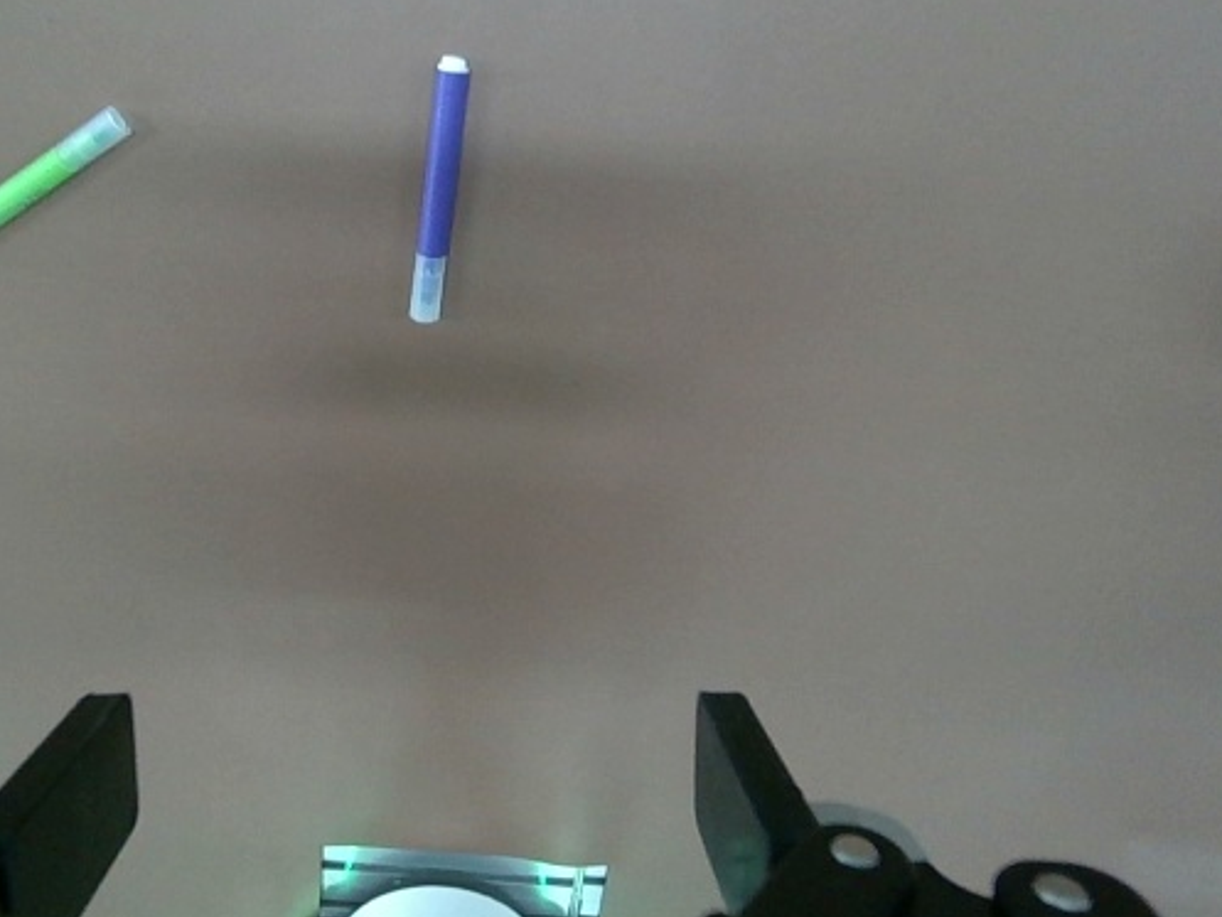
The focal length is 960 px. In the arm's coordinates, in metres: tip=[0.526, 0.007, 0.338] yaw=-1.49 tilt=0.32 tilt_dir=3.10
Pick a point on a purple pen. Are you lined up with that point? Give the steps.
Purple pen: at (441, 188)
Where the gripper would land: (482, 211)
Error right in the image ≈ -0.020 m
Error up in the image ≈ 0.014 m
Image right, in the arm's axes = (cos(yaw), sin(yaw)) = (cos(-1.49), sin(-1.49)) = (0.081, -0.997)
Image up, in the arm's axes = (-sin(yaw), cos(yaw)) = (0.997, 0.081)
Move = error right × image right + error up × image up = -0.020 × (0.081, -0.997) + 0.014 × (0.997, 0.081) = (0.012, 0.021) m
Goal = tip + move = (0.526, 0.007) + (0.012, 0.021) = (0.538, 0.028) m
Length of the move = √(0.012² + 0.021²) = 0.024 m
Lined up (within 0.02 m)? 0.024 ≥ 0.02, so no
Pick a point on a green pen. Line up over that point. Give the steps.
Green pen: at (23, 188)
Where the gripper would land: (482, 211)
Error right in the image ≈ -0.229 m
Error up in the image ≈ 0.017 m
Image right, in the arm's axes = (cos(yaw), sin(yaw)) = (cos(-1.49), sin(-1.49)) = (0.081, -0.997)
Image up, in the arm's axes = (-sin(yaw), cos(yaw)) = (0.997, 0.081)
Move = error right × image right + error up × image up = -0.229 × (0.081, -0.997) + 0.017 × (0.997, 0.081) = (-0.002, 0.230) m
Goal = tip + move = (0.526, 0.007) + (-0.002, 0.230) = (0.524, 0.237) m
Length of the move = √((-0.002)² + 0.230²) = 0.230 m
Lined up to begin with (within 0.02 m)? 0.230 ≥ 0.02, so no
